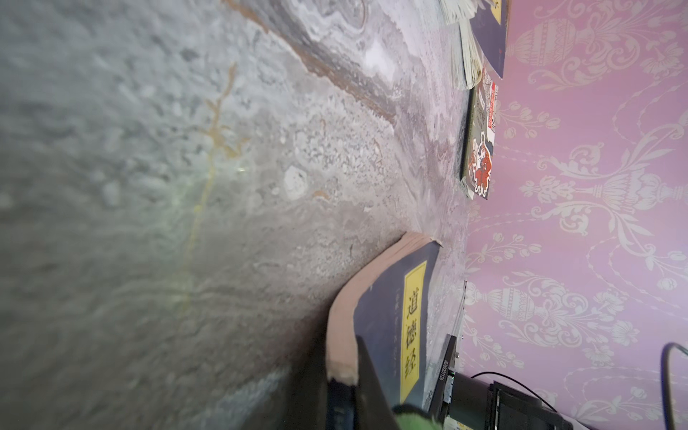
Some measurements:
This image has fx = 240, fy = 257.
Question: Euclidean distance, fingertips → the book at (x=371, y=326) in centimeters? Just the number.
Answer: 2.5

